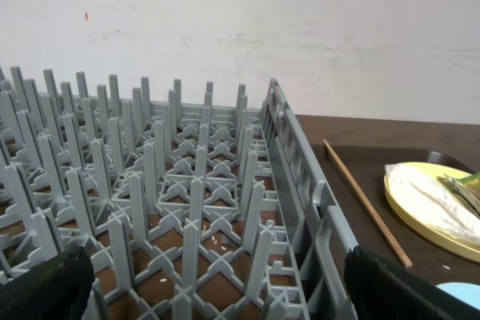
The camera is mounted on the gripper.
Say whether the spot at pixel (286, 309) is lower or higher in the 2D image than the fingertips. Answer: Lower
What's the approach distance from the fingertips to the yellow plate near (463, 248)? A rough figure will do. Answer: 16 centimeters
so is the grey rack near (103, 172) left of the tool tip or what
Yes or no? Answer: Yes
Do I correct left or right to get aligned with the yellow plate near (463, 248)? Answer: Right
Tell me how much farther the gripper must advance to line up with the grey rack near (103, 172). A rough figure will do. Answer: 20 centimeters
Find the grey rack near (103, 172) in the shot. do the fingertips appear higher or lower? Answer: Lower
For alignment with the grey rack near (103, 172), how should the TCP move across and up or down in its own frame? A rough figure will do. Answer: Left 12 centimeters and down 8 centimeters
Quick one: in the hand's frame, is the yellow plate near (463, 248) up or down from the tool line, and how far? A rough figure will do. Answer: Down 15 centimeters
